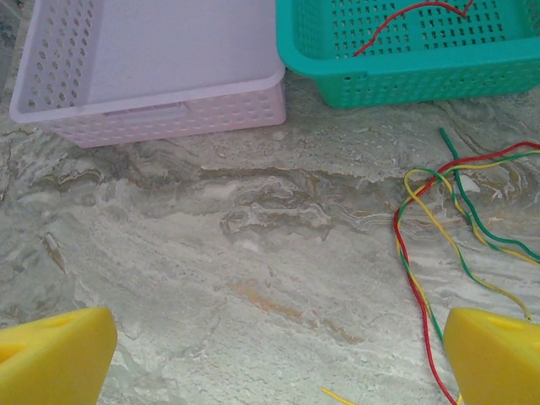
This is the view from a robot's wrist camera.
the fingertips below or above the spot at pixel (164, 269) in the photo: below
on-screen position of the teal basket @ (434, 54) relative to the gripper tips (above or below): above
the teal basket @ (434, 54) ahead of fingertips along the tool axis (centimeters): 17.2
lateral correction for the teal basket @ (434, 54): right
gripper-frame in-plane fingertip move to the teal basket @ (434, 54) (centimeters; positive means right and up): [10.3, 6.7]
